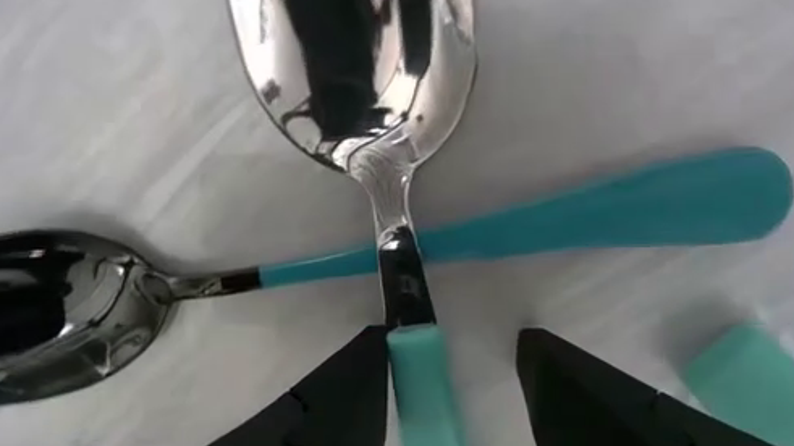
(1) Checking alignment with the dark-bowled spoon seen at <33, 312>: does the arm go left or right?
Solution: left
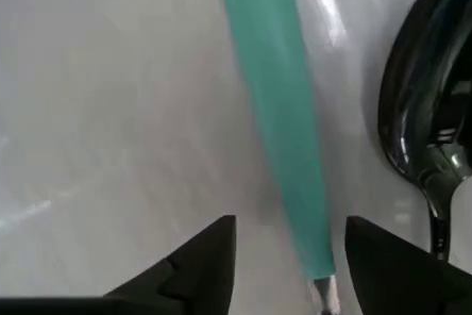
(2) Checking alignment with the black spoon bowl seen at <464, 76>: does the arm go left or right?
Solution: right
